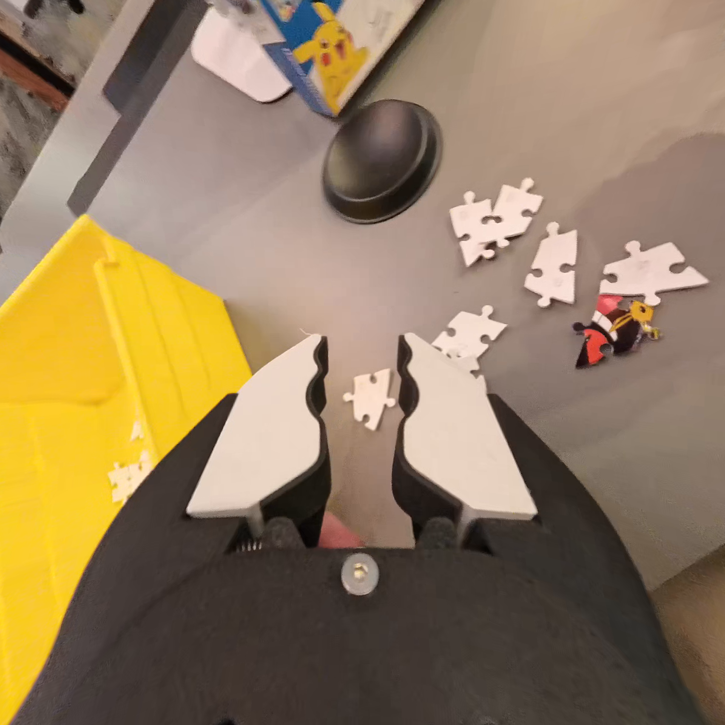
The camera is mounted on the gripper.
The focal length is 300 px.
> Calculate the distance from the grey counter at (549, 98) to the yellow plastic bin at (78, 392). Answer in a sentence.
The distance is about 0.427 meters.
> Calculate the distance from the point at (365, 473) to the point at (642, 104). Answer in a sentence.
The distance is about 0.259 meters.
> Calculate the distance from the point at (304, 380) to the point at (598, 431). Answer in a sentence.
The distance is about 0.151 meters.
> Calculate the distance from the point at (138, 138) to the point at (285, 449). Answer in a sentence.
The distance is about 0.450 meters.
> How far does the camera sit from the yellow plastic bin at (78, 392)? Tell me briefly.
0.280 meters, roughly.
